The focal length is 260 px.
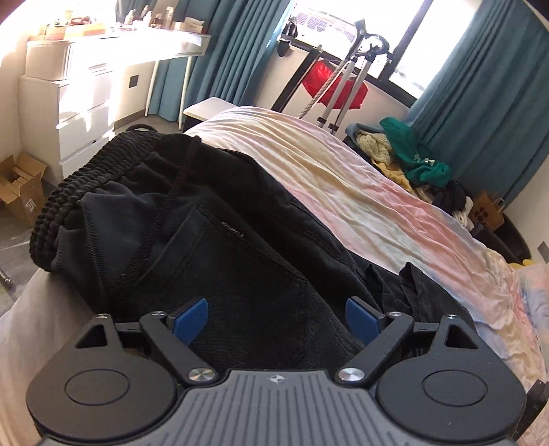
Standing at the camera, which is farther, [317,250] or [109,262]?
[317,250]

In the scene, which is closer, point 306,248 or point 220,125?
point 306,248

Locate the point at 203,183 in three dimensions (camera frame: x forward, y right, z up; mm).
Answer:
(292, -88, 67)

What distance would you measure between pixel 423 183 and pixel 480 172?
0.781 meters

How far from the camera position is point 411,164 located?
1.441m

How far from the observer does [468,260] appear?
0.681 m

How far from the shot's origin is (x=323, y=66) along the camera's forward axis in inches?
47.19

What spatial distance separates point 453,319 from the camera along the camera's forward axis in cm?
8.1

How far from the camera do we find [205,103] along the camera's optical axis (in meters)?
1.248

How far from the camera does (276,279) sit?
0.264 meters

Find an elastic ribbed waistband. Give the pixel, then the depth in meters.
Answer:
[102, 176], 0.212 meters

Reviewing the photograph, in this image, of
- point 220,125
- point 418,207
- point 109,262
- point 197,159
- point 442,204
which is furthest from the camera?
point 442,204

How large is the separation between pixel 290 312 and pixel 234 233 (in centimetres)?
10.2

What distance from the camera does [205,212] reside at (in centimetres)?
26.7

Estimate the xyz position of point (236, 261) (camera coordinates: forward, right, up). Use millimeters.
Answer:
(255, -41, -22)

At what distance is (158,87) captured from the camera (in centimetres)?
163.7

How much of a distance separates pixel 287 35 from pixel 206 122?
151.4 centimetres

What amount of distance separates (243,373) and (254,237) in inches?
8.89
